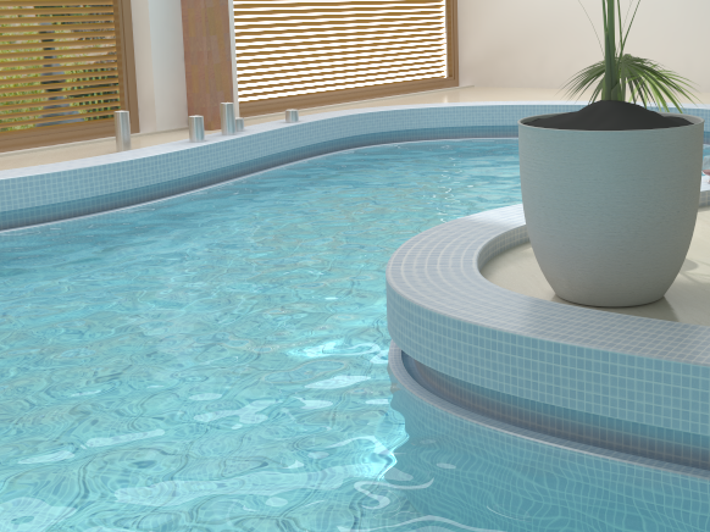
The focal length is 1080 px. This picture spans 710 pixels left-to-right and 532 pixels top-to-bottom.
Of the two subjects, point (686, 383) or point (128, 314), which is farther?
point (128, 314)

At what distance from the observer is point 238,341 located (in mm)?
4473

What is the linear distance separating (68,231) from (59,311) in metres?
1.90

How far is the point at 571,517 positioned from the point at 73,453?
5.06ft

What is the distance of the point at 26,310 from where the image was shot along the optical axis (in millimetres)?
5065

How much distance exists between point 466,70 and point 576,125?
1018 centimetres

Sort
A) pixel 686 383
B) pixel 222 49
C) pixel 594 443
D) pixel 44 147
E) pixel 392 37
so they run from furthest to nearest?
pixel 392 37 → pixel 222 49 → pixel 44 147 → pixel 594 443 → pixel 686 383

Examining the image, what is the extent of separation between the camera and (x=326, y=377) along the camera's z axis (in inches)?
157

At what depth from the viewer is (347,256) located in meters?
5.85

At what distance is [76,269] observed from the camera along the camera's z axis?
5822 millimetres

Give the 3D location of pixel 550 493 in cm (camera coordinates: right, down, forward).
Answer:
(54, 62, 300)

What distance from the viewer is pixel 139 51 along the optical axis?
9.55 metres

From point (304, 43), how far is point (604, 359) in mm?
9112

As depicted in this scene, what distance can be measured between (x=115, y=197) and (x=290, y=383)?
3942 millimetres

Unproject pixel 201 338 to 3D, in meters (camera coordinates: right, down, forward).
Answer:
(-0.63, 0.29, 4.53)

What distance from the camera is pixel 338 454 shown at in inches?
131

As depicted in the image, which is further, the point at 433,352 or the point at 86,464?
the point at 433,352

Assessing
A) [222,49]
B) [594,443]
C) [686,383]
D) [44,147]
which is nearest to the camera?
[686,383]

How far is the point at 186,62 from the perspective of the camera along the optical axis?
9760 millimetres

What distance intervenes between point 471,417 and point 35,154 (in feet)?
19.4

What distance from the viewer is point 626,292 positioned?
3726mm

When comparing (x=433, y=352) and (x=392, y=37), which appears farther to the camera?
(x=392, y=37)

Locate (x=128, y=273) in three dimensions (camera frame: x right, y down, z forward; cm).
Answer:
(-116, 4, 567)
